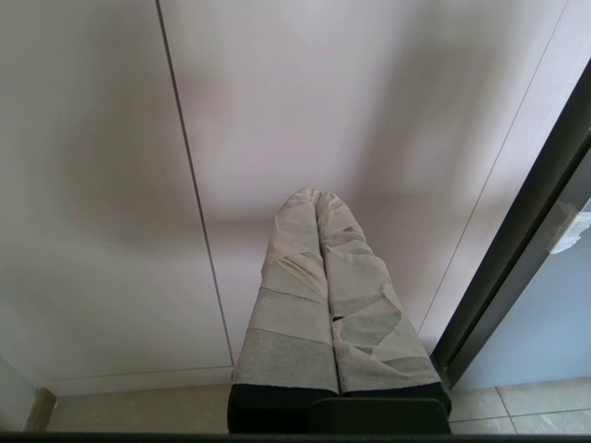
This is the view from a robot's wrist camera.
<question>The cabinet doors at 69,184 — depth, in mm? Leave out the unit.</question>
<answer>549</answer>
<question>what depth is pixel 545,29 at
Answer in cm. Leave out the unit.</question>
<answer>50.0</answer>
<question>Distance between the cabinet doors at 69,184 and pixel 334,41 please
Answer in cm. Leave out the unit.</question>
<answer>40.1</answer>
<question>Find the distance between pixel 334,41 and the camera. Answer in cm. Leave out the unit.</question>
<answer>47.1</answer>
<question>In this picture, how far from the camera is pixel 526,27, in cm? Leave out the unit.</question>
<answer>49.5</answer>
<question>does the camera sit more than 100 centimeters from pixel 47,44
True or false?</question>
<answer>False.</answer>
